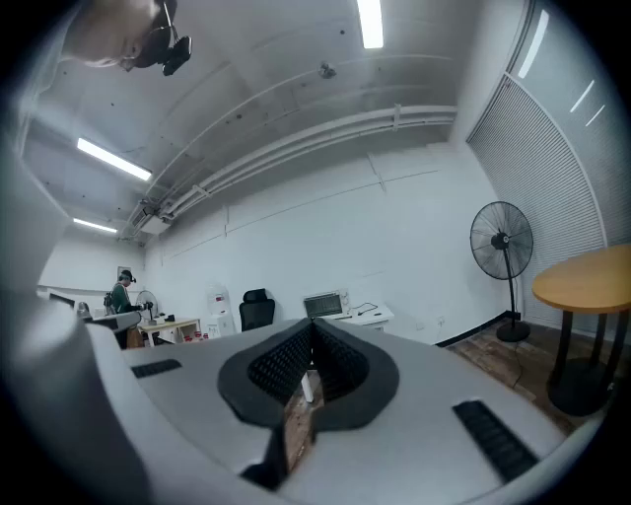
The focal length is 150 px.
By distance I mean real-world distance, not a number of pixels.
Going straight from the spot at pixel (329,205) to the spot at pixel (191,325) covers 10.5 feet.
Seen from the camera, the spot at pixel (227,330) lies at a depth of 5.8 feet.
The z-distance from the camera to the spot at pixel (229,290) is 6.8 feet.
